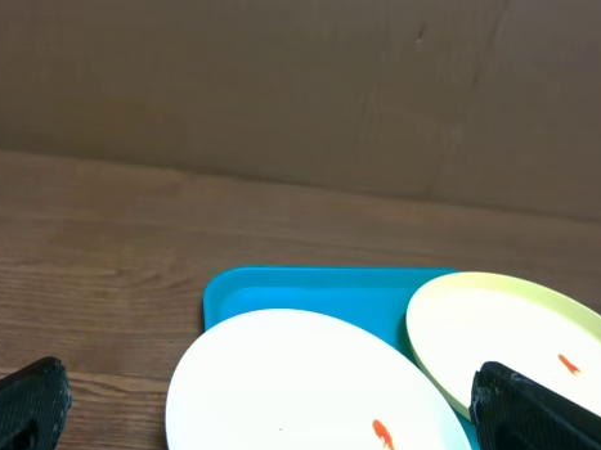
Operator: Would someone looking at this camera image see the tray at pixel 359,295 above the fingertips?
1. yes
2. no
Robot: 1.
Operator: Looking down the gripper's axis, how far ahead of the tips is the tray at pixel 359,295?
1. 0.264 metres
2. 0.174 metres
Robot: 1.
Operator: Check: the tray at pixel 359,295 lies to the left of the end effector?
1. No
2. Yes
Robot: 1.
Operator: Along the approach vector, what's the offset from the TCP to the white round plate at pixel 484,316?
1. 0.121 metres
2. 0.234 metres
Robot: 2.
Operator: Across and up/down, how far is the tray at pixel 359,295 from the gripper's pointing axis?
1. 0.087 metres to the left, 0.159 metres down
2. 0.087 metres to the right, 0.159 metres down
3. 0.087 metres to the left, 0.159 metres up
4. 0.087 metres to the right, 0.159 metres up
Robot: 2.
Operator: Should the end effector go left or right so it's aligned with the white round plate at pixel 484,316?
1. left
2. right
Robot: 2.
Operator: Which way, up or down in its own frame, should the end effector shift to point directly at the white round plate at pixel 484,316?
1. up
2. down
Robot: 2.
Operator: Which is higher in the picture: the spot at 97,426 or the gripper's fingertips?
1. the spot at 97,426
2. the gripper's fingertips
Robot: 2.
